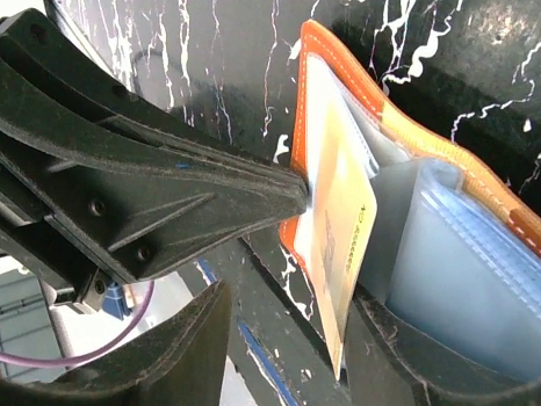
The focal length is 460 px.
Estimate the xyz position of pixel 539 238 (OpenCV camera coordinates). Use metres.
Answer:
(0.056, 0.007, 0.092)

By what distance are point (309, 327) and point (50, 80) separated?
16.2 cm

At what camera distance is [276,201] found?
177 millimetres

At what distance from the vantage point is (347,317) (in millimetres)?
129

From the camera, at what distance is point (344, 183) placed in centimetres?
13.5

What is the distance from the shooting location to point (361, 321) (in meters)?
0.106

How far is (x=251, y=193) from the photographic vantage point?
17.5cm

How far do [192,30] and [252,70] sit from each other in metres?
0.066

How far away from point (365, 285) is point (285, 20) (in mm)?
105

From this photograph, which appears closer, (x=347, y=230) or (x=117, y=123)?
(x=347, y=230)

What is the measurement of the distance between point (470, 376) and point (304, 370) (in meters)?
0.195

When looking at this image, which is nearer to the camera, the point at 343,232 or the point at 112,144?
the point at 343,232

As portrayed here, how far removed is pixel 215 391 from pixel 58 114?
4.10 inches

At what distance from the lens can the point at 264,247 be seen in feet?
0.809

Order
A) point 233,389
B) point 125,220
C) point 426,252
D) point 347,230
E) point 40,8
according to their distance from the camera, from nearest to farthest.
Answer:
1. point 426,252
2. point 347,230
3. point 125,220
4. point 233,389
5. point 40,8

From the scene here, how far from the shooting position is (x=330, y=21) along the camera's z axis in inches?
6.07

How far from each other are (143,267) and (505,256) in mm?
146

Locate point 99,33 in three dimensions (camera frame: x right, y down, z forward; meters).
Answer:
(-0.159, -0.158, 0.438)

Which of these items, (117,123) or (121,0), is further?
(121,0)

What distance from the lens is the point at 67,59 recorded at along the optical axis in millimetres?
171

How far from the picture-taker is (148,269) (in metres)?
0.194

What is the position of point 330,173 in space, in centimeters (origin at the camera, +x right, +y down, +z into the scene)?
(1.9, -0.9, 14.8)

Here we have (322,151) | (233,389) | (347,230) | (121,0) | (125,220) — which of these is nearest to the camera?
(347,230)
